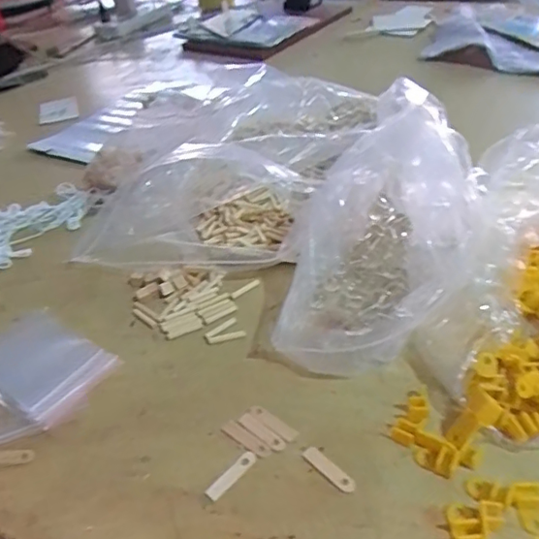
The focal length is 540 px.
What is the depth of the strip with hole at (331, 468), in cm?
34.8
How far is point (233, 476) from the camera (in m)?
0.347
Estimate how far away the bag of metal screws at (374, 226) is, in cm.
43.9
